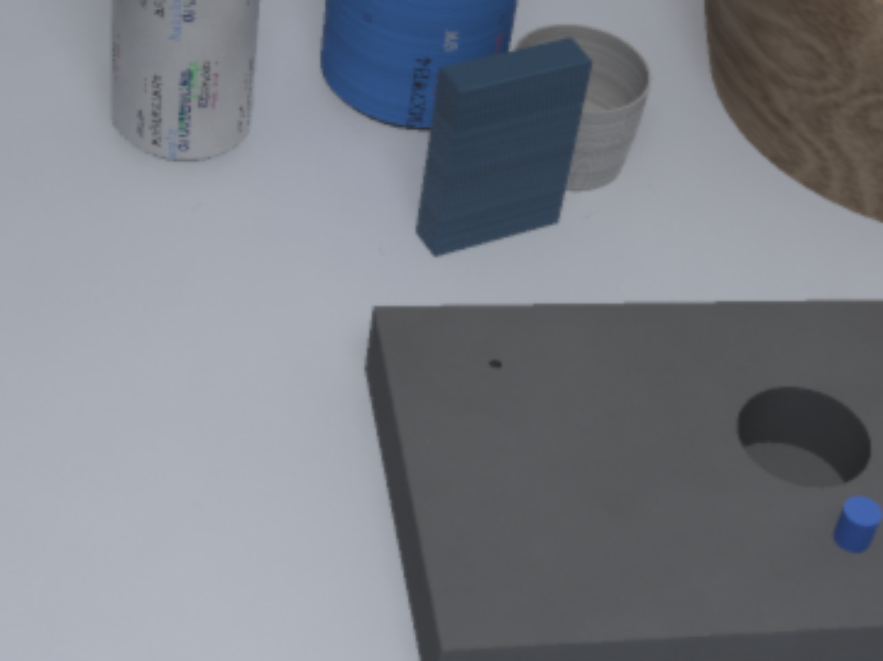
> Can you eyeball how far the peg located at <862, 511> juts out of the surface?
Approximately 1.4 cm
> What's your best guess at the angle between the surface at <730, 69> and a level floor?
Approximately 74 degrees
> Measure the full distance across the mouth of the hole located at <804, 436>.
Approximately 4.7 cm
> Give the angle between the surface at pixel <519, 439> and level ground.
Approximately 0 degrees
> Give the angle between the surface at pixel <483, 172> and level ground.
Approximately 90 degrees
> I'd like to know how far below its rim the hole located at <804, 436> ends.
Approximately 2.8 cm
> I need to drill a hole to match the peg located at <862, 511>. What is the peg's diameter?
Approximately 1.3 cm
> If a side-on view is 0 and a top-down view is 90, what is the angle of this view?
Approximately 43 degrees
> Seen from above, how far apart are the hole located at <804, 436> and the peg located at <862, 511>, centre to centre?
Approximately 4.6 cm
